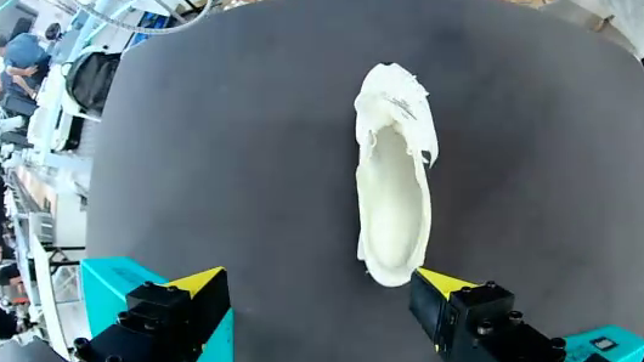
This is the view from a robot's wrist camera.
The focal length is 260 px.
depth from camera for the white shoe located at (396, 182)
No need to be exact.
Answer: Looks like 27 cm.
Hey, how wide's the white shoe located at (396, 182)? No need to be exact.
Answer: 7 cm
